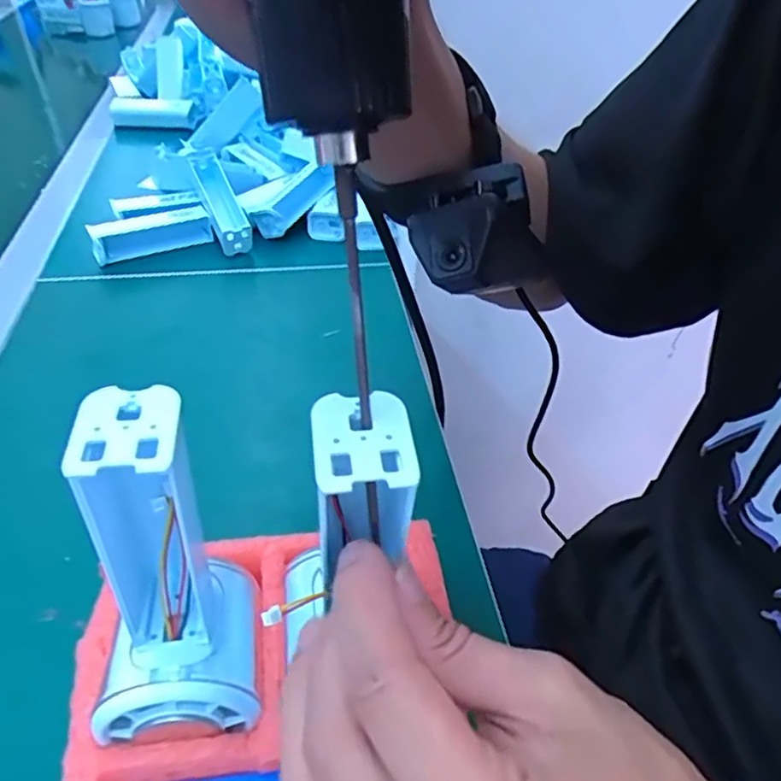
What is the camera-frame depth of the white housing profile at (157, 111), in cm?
82.4
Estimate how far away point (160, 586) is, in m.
0.173
